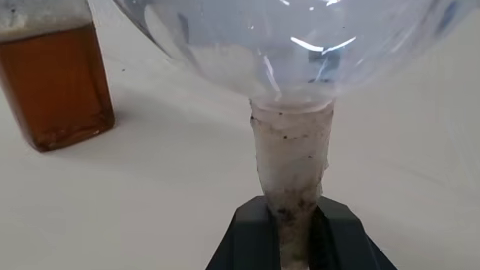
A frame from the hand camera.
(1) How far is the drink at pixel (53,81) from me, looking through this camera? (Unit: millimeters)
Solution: 227 millimetres
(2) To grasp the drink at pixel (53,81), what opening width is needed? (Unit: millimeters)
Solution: 55 millimetres
